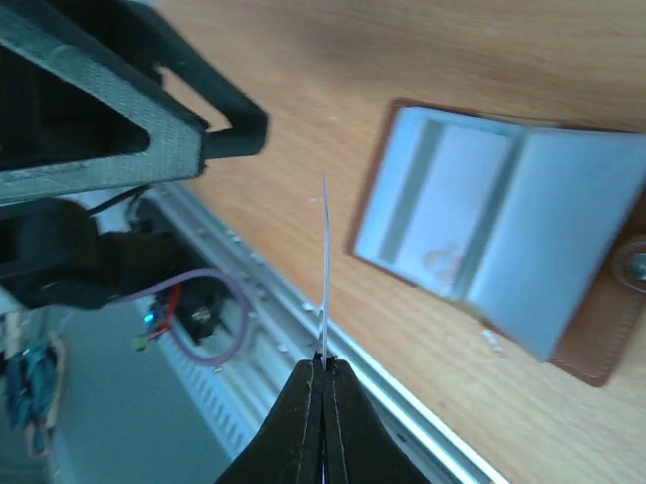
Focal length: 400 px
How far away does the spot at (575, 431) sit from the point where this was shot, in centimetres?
Around 17.9 cm.
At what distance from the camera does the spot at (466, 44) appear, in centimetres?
Around 22.0 cm.
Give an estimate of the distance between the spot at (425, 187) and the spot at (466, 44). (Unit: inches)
Around 3.3 in.
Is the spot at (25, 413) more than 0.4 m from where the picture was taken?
Yep.
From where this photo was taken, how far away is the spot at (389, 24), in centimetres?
Around 25.5 cm.
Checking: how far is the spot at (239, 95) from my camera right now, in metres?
Around 0.146 m.
